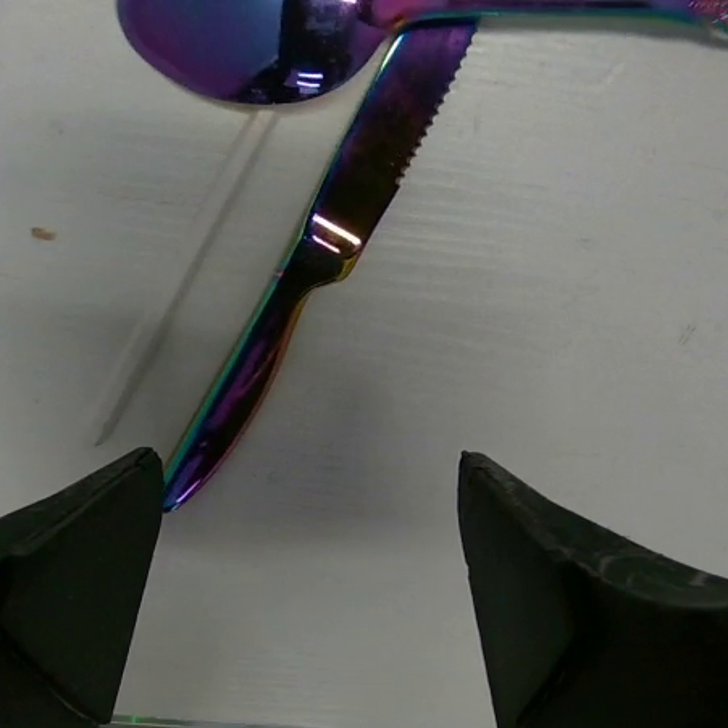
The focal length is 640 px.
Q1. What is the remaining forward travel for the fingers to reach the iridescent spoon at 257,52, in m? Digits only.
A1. 0.084

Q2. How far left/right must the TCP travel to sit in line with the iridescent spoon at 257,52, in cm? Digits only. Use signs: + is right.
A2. -1.3

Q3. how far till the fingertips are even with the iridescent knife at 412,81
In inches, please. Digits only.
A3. 3.3

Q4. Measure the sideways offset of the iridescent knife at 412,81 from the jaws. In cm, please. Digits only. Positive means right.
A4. 2.6

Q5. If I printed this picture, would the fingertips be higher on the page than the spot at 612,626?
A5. yes

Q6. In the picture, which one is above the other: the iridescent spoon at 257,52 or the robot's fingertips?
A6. the iridescent spoon at 257,52

